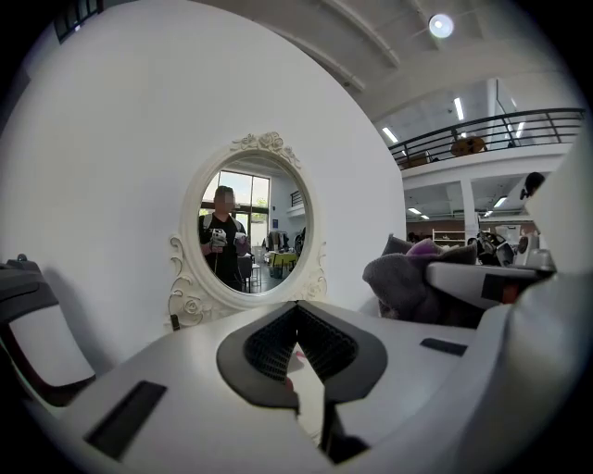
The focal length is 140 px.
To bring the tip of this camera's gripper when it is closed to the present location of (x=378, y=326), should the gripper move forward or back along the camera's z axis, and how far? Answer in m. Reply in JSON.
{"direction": "back", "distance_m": 0.047}

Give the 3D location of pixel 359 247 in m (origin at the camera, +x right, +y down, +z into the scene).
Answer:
(0.387, 0.077, 0.814)

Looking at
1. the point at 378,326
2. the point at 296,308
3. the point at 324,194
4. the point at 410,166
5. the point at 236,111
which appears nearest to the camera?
the point at 378,326

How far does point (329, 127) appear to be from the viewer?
2.314ft

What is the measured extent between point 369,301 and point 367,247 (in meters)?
0.421

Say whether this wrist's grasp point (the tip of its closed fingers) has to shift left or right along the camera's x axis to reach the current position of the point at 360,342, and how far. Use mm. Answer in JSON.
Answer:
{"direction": "right", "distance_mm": 22}

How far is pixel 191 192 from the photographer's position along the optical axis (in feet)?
1.213

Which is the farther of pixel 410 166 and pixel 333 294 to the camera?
pixel 410 166

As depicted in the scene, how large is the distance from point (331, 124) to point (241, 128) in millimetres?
578

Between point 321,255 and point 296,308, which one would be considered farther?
point 321,255

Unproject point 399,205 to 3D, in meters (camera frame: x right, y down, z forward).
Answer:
(1.170, -0.340, 1.350)

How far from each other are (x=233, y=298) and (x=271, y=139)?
61.2 centimetres

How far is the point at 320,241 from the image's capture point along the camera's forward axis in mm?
636

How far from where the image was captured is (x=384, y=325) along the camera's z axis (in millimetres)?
62

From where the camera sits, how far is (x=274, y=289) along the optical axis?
1.846ft

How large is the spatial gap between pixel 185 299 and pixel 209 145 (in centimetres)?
52.2

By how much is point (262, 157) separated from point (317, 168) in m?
0.265

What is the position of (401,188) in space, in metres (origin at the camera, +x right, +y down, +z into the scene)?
(1.315, -0.583, 1.453)

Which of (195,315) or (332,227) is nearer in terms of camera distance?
(195,315)

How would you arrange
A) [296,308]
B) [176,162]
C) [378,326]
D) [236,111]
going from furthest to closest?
1. [236,111]
2. [176,162]
3. [296,308]
4. [378,326]

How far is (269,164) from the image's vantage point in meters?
0.550

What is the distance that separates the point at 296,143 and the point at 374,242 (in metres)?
0.825

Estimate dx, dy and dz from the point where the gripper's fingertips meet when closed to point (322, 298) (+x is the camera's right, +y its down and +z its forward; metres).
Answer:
(0.123, 0.257, 0.530)

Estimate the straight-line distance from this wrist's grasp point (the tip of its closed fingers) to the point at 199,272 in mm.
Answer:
419

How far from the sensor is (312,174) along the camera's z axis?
61.9cm

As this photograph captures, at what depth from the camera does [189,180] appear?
14.39 inches

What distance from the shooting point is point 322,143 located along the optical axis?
664mm
